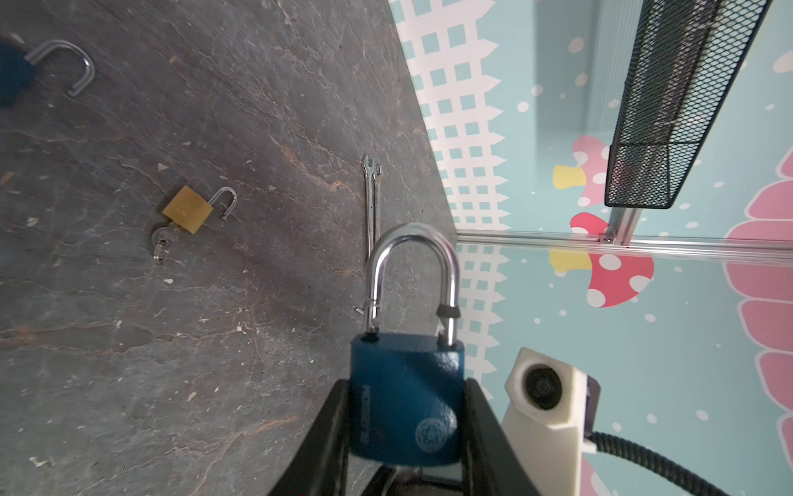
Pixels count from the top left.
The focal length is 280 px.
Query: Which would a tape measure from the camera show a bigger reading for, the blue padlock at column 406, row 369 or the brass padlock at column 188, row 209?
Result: the brass padlock
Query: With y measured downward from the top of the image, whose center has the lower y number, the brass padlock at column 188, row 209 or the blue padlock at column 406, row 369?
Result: the brass padlock
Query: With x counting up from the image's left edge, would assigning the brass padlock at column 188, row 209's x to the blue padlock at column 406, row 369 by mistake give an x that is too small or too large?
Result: too small
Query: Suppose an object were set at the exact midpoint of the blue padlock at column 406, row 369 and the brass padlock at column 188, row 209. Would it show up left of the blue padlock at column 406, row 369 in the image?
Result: yes
